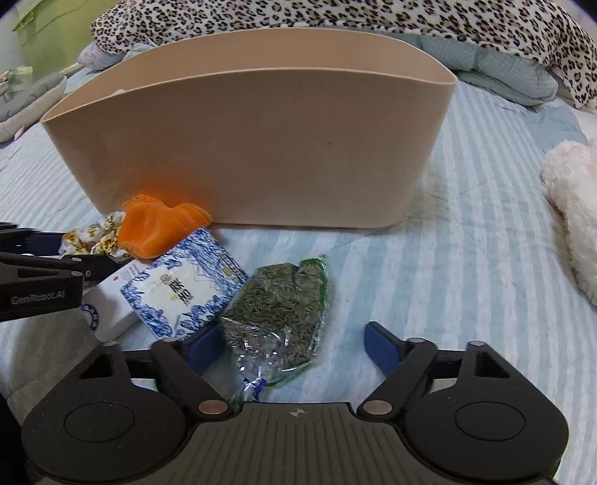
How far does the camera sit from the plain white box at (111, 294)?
Around 0.144m.
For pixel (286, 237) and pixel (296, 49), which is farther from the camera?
Pixel (296, 49).
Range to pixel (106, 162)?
Around 0.145m.
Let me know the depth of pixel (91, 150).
Around 0.136m.
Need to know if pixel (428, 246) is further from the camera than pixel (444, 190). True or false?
False.
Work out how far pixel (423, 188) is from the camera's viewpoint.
Around 0.227m.
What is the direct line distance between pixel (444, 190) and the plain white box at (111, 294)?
Around 0.277m.
